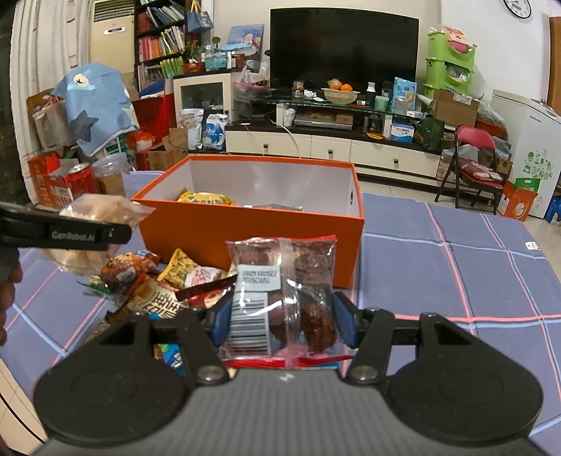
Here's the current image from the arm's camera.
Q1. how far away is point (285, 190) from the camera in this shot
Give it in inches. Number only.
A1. 16.9

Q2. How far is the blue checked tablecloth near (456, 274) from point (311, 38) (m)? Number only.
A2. 1.705

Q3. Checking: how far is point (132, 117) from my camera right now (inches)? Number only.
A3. 48.4

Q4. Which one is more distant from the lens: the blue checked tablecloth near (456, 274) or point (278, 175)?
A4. point (278, 175)

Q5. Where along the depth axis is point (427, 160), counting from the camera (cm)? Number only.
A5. 136.9

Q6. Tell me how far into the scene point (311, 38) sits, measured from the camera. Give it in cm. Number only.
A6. 137.5

